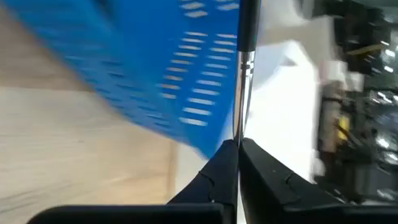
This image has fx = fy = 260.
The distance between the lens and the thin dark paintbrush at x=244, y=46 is 3.4 inches.
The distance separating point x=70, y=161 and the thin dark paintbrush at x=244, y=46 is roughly 4.0 inches.
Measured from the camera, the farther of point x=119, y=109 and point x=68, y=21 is point x=119, y=109.
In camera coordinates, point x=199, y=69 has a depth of 6.8 inches.
